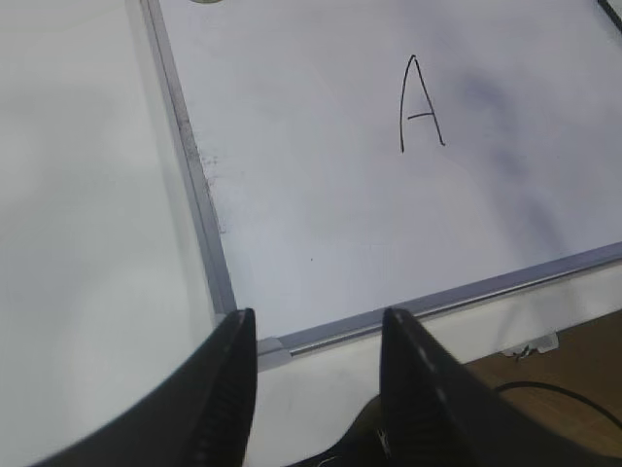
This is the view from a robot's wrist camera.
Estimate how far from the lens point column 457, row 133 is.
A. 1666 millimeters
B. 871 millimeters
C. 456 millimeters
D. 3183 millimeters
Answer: C
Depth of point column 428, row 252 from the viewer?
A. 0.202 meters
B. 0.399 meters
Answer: B
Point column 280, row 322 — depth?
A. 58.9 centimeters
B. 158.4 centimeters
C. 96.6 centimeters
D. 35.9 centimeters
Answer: D
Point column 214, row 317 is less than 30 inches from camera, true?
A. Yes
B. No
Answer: A
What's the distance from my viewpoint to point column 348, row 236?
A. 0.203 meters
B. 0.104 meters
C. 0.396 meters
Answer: C
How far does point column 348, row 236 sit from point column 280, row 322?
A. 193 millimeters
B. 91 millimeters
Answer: B
